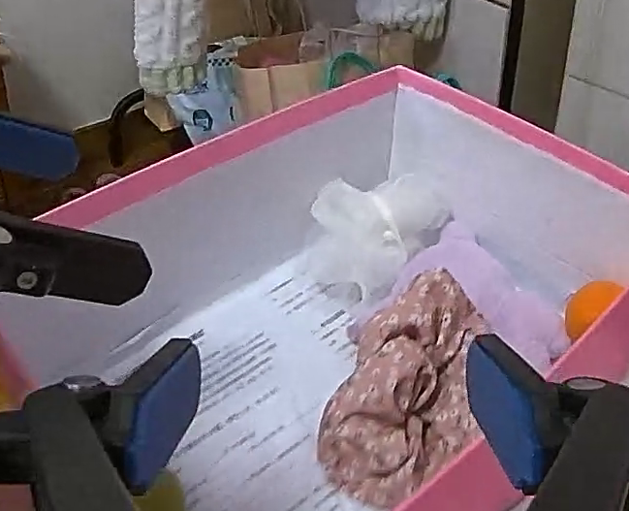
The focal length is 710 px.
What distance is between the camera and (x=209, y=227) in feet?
1.271

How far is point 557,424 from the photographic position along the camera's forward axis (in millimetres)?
96

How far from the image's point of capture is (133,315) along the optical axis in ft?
1.243

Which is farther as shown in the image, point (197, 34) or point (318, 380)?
point (197, 34)

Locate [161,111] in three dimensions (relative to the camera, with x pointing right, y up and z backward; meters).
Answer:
(-0.351, 0.324, -1.608)

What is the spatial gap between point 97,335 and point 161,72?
2.697 feet

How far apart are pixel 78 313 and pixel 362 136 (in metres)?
0.203

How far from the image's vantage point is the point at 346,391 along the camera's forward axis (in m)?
0.326

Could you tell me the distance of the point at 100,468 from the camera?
0.077 m

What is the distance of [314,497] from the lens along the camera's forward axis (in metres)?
0.326

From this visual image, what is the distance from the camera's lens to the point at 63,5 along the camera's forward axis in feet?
4.900

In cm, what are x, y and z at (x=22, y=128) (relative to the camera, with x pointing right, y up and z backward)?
(-9.4, 4.0, -21.8)

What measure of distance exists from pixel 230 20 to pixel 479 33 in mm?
575

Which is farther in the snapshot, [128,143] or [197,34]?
[128,143]

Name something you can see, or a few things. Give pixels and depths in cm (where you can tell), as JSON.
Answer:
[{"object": "green ball", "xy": [159, 505]}, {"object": "pink box", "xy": [525, 151], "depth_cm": 38.9}, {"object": "orange ball", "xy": [593, 306]}, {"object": "floral cloth", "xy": [399, 408], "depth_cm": 31.8}]

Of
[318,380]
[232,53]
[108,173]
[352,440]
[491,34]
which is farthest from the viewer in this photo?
[108,173]

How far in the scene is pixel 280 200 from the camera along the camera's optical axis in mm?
417

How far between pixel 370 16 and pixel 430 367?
42.60 inches
